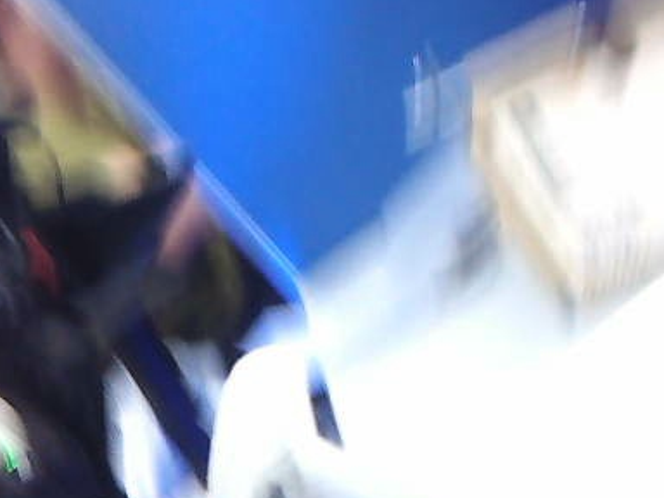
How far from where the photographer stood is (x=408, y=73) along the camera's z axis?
63.3 cm

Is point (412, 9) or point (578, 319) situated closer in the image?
point (578, 319)

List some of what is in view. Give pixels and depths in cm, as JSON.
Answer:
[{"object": "tissue", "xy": [491, 417], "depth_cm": 45.3}]

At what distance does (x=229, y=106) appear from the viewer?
63.0cm

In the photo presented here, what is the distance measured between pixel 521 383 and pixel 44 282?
266mm

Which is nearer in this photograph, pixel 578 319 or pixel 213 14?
pixel 578 319

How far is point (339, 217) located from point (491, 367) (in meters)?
0.24

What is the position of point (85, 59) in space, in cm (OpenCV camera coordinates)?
(-19.2, -14.7, 60.2)

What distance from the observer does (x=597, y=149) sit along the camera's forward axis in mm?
435

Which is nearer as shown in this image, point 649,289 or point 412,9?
point 649,289

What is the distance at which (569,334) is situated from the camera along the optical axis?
1.520ft

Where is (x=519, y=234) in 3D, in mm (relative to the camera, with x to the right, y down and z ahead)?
(113, -9, 473)

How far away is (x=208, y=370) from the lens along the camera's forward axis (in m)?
1.09

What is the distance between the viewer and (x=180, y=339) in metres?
1.08

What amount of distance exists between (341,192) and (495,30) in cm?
18.5

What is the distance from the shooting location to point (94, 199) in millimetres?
394

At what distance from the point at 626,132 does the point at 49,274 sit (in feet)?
1.03

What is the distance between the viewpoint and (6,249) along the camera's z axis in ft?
1.29
